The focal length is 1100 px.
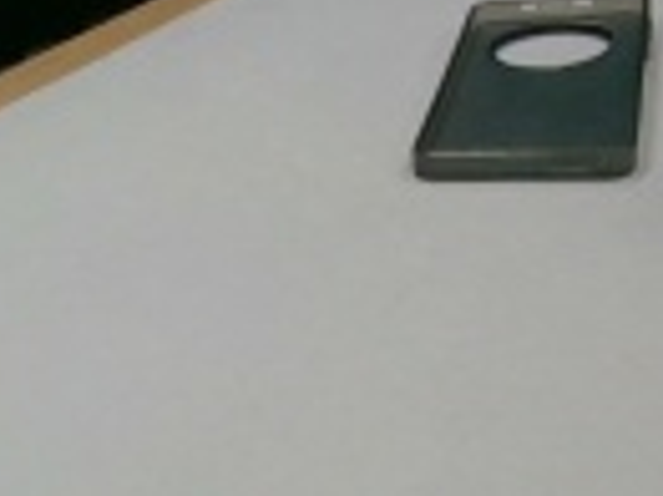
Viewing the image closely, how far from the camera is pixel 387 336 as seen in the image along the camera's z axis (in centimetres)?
34.4

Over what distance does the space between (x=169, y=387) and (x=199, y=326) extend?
0.114ft

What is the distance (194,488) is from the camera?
11.34 inches

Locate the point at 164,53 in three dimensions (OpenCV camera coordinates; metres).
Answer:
(-0.095, -0.108, 0.621)

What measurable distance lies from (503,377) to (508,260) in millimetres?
65

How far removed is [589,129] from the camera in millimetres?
439

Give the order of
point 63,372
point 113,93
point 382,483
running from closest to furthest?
point 382,483, point 63,372, point 113,93

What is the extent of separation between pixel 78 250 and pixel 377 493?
18.4 centimetres

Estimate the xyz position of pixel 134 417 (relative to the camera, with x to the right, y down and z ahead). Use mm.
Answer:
(-58, 50, 318)

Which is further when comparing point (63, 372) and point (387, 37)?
point (387, 37)

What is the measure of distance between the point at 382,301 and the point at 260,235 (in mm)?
68

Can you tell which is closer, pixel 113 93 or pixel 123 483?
pixel 123 483

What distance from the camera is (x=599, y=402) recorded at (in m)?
0.307

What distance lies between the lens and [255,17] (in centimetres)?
65.3

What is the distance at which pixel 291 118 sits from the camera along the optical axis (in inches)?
20.10

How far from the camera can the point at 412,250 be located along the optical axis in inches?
15.32

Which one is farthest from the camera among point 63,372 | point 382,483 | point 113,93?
point 113,93

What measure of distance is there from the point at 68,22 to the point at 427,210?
247.9 cm

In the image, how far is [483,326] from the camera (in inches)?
13.59

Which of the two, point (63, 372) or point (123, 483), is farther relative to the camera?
point (63, 372)

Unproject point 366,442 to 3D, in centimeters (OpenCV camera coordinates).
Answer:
(0.9, 5.3, 30.0)

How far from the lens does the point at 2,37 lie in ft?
8.477

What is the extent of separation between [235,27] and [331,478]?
40.1 centimetres
